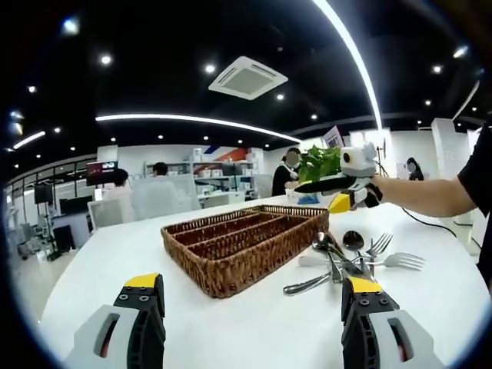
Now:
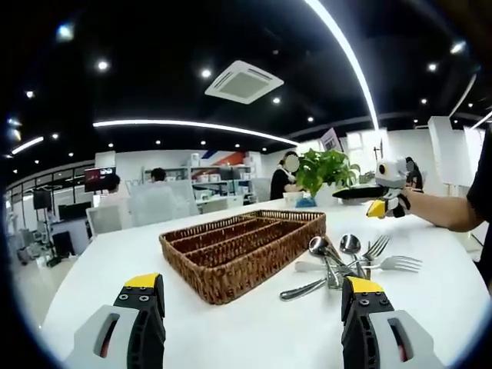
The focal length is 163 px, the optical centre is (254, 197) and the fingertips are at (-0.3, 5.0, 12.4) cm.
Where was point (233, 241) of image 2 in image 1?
[236, 235]
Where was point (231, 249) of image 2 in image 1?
[233, 243]
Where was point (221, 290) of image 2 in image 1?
[224, 284]
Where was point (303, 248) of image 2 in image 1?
[306, 243]
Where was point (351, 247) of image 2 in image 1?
[354, 243]
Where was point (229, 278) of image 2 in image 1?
[232, 271]
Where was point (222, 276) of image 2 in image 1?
[225, 269]
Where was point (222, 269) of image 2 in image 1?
[226, 261]
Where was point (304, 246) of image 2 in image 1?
[307, 241]
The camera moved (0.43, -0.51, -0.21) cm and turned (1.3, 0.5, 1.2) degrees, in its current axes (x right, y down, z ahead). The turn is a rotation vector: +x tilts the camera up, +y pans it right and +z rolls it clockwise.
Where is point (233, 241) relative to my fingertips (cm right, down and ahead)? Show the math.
In image 1: (236, 235)
Lens distortion: small
With the camera's turn undone = (236, 235) rotated by (-1.3, -0.5, -1.2) degrees = (235, 239)
Disparity in x = 235 − 233 = 2 px, too small to triangulate
Estimated depth ≈ 28.3 cm
Right of the camera ≈ -3.9 cm
Down from the camera ≈ 7.9 cm
Offset = (right, down, depth) − fingertips = (-3.9, 7.9, 28.3) − (-0.3, 5.0, 12.4) = (-3.6, 2.9, 15.9) cm
Between the fingers? no
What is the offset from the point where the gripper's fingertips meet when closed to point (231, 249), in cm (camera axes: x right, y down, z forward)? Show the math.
In image 1: (233, 243)
Lens distortion: small
With the camera's turn undone = (233, 243) rotated by (-1.3, -0.5, -1.2) degrees = (232, 248)
Disparity in x = 232 − 231 = 1 px, too small to triangulate
Estimated depth ≈ 27.9 cm
Right of the camera ≈ -4.3 cm
Down from the camera ≈ 9.2 cm
Offset = (right, down, depth) − fingertips = (-4.3, 9.2, 27.9) − (-0.3, 5.0, 12.4) = (-4.0, 4.2, 15.5) cm
Between the fingers? no
